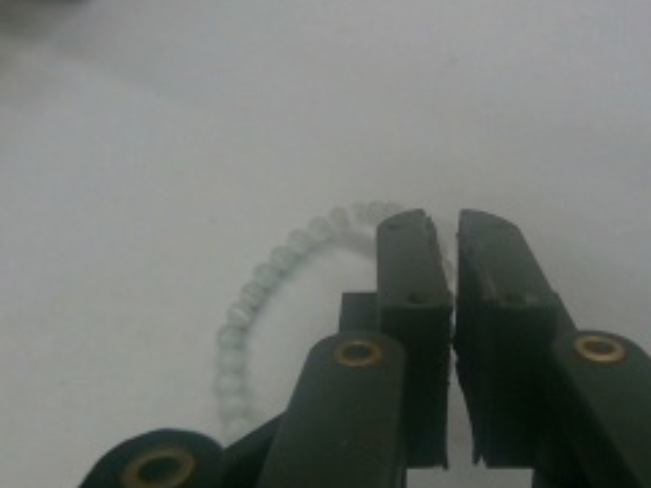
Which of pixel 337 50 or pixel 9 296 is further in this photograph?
pixel 337 50

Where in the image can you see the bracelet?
(264,291)

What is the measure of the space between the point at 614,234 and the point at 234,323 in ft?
0.309

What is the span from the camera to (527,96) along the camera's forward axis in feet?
0.529

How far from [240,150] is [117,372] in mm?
67

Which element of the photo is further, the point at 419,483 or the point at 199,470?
the point at 419,483

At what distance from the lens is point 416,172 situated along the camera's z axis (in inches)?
6.14

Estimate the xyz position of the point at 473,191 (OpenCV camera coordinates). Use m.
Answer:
(0.038, -0.014, 0.150)

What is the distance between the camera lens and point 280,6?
0.649 feet

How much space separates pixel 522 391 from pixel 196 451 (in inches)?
1.70

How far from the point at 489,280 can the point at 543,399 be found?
18mm

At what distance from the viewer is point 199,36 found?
19.7 centimetres

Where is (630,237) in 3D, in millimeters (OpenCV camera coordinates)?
(74, -2, 135)

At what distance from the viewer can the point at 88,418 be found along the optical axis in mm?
141

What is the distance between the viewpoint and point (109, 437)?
0.138 metres

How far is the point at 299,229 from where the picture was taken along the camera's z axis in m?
0.154

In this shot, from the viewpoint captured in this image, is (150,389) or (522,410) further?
(150,389)

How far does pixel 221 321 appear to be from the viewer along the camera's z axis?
14.6 centimetres
